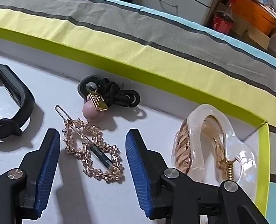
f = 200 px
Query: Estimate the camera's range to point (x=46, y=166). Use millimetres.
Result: 84 mm
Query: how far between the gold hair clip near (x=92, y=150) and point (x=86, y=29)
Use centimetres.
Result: 13.1 cm
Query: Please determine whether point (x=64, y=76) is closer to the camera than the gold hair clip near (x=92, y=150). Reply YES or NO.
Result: NO
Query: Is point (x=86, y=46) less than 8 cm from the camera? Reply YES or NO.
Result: NO
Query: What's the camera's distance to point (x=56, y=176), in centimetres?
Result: 11.9 cm
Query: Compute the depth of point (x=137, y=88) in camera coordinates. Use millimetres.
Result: 149 mm
